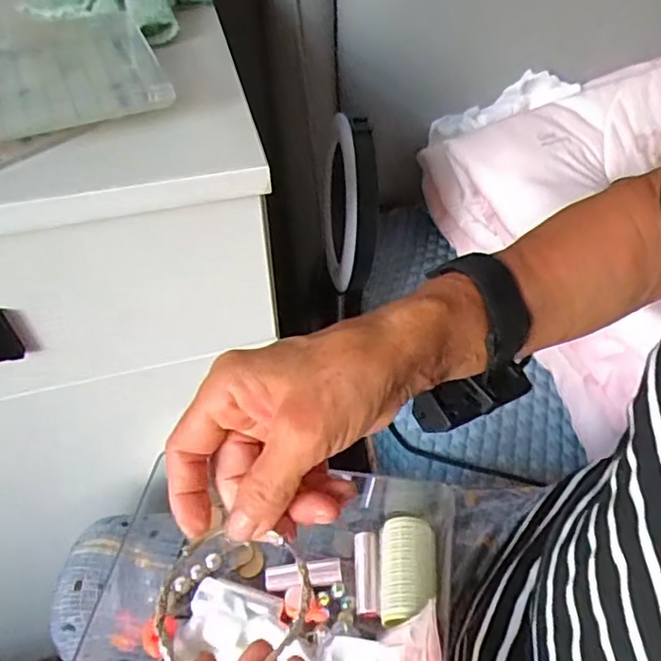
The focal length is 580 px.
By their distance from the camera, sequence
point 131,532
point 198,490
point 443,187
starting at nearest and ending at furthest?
point 198,490
point 131,532
point 443,187

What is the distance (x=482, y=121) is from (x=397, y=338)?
1.467ft

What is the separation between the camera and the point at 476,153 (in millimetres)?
562

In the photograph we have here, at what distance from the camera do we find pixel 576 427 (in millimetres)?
554

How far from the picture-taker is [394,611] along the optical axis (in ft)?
1.237

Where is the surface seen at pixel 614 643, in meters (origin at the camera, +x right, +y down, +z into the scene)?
(0.095, 0.104, 0.200)

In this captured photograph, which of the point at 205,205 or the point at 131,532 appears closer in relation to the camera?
the point at 205,205

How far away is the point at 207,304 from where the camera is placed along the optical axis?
38.1cm

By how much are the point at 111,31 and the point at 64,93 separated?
2.80 inches

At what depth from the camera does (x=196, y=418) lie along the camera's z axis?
0.862 ft

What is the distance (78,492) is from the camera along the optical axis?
526 mm

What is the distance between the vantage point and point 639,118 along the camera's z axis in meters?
0.567

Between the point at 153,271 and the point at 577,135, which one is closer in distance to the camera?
the point at 153,271

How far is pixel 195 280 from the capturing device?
361 mm

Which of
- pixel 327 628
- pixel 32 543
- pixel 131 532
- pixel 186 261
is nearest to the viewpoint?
pixel 186 261

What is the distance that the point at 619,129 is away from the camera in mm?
567

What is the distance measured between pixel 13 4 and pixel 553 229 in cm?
41.4

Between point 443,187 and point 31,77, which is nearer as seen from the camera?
point 31,77

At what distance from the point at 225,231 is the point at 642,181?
9.98 inches

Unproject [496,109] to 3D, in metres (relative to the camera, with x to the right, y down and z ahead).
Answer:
(0.180, -0.239, 0.613)

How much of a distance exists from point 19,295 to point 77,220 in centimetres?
6.8

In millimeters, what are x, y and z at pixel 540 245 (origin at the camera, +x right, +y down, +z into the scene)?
(117, -47, 320)

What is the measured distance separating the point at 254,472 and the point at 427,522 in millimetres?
201
